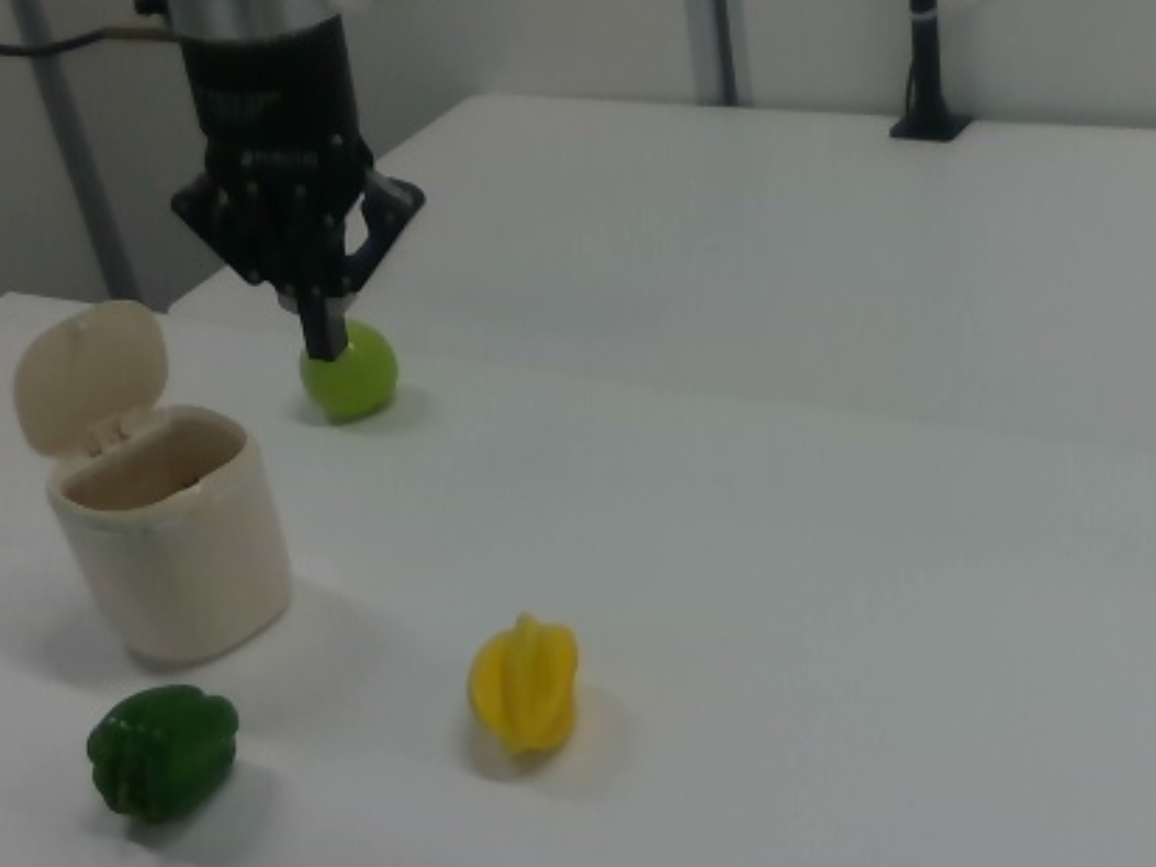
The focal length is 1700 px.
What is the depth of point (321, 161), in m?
0.820
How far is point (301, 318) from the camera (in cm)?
87.5
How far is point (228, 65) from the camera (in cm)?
77.3
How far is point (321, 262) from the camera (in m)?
0.851
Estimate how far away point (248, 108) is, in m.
0.784
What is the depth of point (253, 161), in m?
0.829
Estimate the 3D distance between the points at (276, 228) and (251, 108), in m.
0.074
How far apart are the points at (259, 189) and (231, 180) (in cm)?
2.1
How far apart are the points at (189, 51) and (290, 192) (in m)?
0.079
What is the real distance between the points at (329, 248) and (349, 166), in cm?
5.1
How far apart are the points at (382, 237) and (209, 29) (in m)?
0.129
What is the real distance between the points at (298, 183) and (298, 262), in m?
0.064
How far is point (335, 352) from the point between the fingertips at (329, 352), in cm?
1.0
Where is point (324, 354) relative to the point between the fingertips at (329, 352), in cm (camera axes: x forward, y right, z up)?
-1.2, 0.0, -0.2
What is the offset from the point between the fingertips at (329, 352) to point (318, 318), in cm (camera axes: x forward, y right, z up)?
-2.4, -0.1, 1.5
